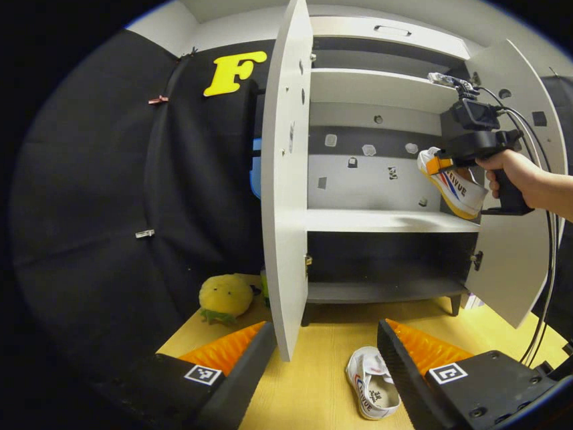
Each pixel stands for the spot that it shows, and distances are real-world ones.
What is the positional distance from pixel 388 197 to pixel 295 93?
1.784 ft

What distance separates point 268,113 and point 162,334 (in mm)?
1167

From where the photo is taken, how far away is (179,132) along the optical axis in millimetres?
844

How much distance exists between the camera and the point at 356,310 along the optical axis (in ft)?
1.820

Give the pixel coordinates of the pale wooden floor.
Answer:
(311, 396)

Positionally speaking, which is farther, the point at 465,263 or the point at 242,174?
the point at 242,174

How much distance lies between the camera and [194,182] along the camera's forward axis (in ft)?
2.826

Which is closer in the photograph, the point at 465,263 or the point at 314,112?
the point at 465,263

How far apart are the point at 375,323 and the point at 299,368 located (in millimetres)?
259

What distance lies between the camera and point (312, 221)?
0.493 m

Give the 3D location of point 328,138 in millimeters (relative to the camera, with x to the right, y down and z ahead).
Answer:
(136, -300, 684)

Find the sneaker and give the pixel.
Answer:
(454, 185)

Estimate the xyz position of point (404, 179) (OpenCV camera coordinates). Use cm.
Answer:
(40.6, -14.6, 65.2)

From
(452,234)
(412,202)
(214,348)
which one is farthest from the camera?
(412,202)

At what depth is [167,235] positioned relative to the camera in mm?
886

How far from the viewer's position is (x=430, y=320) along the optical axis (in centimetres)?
43.2

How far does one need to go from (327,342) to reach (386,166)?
0.647 meters

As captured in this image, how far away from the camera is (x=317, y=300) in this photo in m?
0.462

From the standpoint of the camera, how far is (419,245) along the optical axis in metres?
0.673
